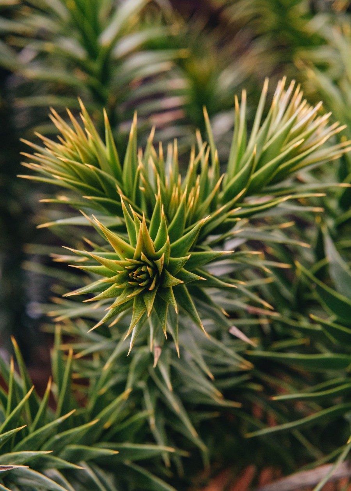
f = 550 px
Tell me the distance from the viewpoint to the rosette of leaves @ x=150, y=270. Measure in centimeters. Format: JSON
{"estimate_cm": 31.0}

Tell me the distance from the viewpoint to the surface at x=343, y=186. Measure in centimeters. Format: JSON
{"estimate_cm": 42.1}

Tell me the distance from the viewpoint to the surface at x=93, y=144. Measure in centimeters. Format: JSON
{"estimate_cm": 34.5}

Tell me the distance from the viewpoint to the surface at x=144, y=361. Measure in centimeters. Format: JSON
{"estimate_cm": 39.9}

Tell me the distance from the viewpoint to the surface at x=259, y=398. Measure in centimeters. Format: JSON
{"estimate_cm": 45.5}

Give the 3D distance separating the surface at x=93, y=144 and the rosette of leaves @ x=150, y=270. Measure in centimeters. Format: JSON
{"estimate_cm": 9.3}

